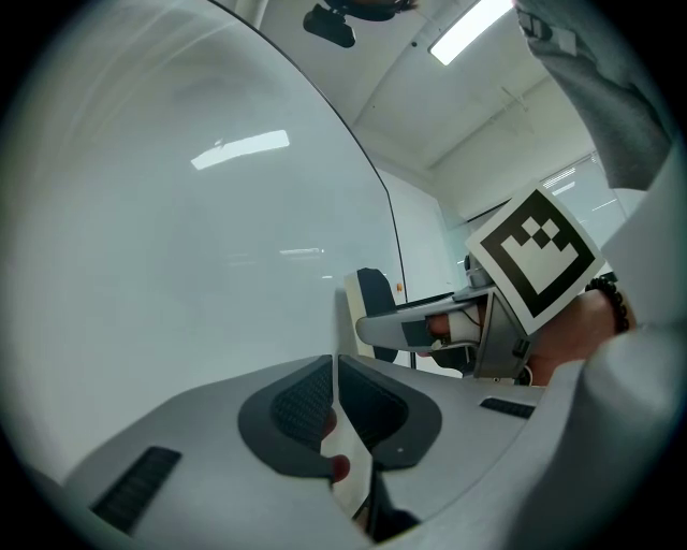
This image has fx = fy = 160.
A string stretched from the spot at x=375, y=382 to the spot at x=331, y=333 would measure 10.0 cm.
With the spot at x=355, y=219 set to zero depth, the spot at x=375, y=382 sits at -21.4 cm.
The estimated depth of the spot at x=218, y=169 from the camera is 8.4 cm.
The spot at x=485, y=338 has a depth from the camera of 7.9 cm.
